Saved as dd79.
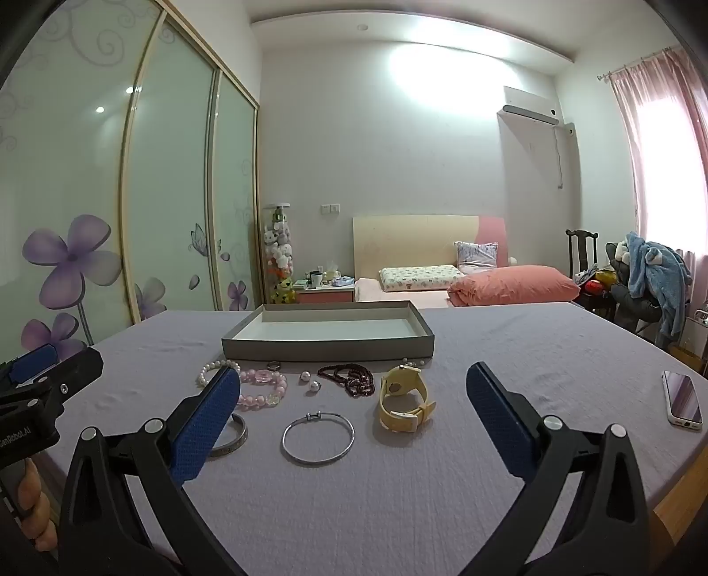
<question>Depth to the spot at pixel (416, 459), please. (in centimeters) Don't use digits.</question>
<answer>nineteen centimetres</answer>
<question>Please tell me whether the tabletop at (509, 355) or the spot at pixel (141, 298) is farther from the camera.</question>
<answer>the spot at pixel (141, 298)</answer>
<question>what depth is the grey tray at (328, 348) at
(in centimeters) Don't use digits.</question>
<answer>thirty-seven centimetres</answer>
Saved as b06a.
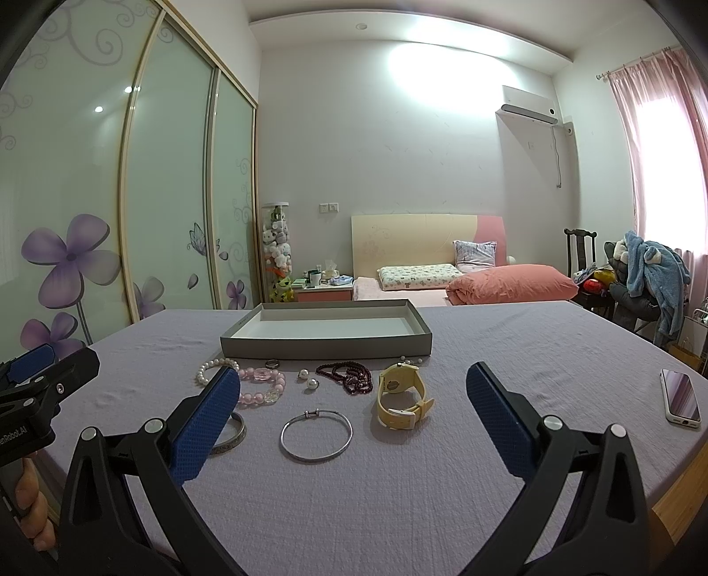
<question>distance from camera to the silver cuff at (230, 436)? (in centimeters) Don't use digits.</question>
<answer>twenty-one centimetres</answer>
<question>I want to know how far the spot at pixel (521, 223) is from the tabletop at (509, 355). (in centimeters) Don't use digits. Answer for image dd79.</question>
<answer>two hundred forty-eight centimetres</answer>
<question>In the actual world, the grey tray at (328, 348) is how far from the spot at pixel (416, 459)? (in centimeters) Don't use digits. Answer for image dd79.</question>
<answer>twenty-one centimetres</answer>
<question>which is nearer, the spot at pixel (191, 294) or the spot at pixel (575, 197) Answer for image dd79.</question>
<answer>the spot at pixel (191, 294)</answer>
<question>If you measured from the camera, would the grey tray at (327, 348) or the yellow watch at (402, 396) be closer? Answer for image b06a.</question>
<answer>the yellow watch</answer>
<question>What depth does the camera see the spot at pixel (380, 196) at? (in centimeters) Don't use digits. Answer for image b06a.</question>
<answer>two hundred twenty-eight centimetres</answer>
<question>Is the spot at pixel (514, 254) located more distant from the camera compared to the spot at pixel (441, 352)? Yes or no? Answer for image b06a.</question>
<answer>yes</answer>
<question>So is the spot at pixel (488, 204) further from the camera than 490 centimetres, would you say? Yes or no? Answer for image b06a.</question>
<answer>no</answer>
